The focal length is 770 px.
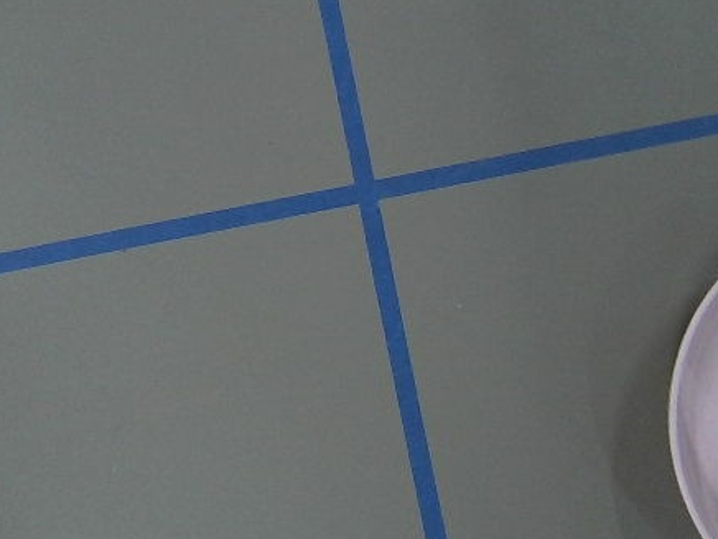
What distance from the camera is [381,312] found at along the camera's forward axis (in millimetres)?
367

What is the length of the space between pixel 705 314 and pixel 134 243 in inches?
10.41

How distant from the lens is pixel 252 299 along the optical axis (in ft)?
1.195

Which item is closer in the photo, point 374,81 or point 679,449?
point 679,449

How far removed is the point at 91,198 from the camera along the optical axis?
0.364m

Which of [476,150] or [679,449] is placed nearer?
[679,449]

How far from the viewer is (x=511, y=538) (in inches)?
14.21

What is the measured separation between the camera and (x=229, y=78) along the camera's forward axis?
0.372m

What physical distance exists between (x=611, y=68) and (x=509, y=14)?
56 millimetres

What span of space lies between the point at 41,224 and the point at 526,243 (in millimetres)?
233

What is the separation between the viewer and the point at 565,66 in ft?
1.247

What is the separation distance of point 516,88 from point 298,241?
0.129 metres

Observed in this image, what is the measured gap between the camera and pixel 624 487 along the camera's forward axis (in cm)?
36.5

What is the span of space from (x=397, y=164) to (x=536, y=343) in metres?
0.108

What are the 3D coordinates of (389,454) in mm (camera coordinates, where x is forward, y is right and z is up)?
(361, 14, -87)

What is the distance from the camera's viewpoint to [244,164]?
36.9 centimetres

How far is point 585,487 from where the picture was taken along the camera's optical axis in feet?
1.196

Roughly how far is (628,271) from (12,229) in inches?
11.66

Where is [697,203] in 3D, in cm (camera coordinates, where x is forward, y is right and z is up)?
(37.8, 16.2, 3.2)

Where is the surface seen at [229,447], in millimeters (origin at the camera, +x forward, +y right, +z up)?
(358, -61, -84)
